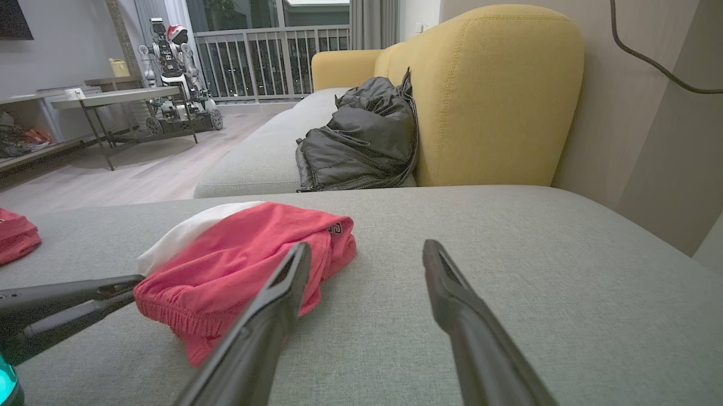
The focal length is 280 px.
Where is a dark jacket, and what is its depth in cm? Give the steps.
Position in the image: (355, 153)
Edges: (306, 136), (416, 127)
Size in the image = sqrt((416 - 306)^2 + (136 - 127)^2) = 110 px
Physical size: about 26.9 cm
Distance = focal length * physical size / size in the image = 280 * 26.9 / 110 = 68.5 cm
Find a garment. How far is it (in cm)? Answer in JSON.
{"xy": [209, 265], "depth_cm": 21.8}
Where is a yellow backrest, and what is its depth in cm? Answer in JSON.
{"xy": [495, 61], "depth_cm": 53.2}
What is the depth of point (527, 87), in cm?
54.5
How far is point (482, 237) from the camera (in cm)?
34.8
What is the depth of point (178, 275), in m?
0.206
